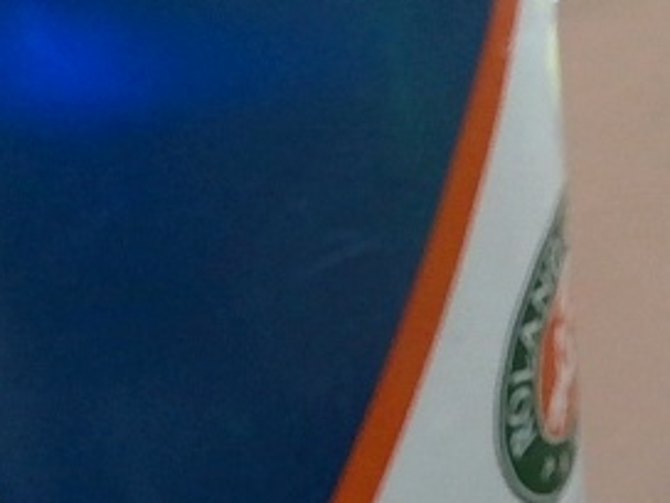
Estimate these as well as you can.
> How far is pixel <282, 378> from pixel <520, 124>, in meters? Answer in JSON.
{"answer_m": 0.028}
> Say the depth of pixel <486, 25>. (Unit: meters) Answer in JSON.
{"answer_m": 0.074}
> Let me know the depth of pixel <282, 378>. (Unit: meters) Answer in JSON.
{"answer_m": 0.078}
> Estimate how far pixel <252, 210> lies from pixel <525, 94> in the physical scene. (Unit: meters) Answer in JSON.
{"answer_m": 0.024}
> How far back from the lens is pixel <599, 452>, in meters? Answer in JSON.
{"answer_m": 0.346}
